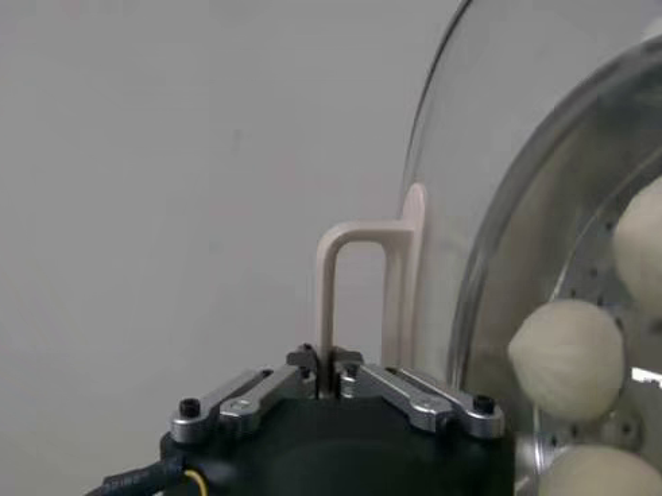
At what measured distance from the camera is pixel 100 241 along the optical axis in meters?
0.501

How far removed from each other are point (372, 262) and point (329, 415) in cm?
36.9

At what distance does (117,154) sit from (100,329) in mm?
207

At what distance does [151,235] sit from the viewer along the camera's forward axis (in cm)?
50.3

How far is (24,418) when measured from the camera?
50.6 cm

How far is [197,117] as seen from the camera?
0.503 meters

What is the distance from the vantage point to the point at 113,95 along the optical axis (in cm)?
49.8

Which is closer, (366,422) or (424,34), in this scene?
(366,422)

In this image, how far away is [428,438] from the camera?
153mm

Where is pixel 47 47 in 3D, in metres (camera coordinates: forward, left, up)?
(0.492, 0.331, 0.234)

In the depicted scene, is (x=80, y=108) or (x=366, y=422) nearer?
(x=366, y=422)

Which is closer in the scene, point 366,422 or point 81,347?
point 366,422

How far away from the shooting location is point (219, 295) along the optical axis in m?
0.514

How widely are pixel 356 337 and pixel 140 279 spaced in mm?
263

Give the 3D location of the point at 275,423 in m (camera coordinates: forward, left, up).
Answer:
(0.159, 0.020, -0.064)

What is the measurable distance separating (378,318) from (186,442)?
1.295ft

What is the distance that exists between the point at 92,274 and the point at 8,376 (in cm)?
16.6

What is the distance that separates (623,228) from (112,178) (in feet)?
1.603

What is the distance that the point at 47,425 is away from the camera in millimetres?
505

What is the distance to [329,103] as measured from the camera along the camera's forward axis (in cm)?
51.7

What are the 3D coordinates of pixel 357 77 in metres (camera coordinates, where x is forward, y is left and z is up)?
(0.518, -0.030, 0.198)
